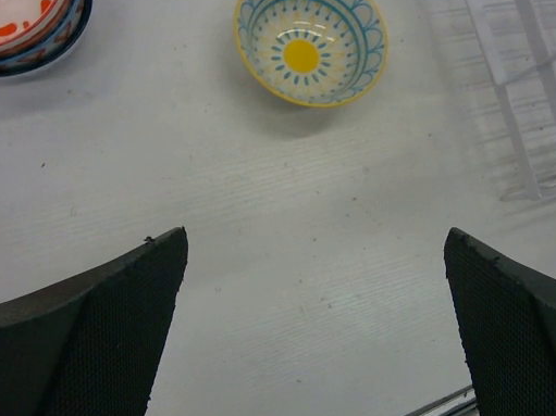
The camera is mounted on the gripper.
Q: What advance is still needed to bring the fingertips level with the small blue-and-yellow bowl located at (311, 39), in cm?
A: About 26.5 cm.
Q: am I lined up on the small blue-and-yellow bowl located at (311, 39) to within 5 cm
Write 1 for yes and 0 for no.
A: 0
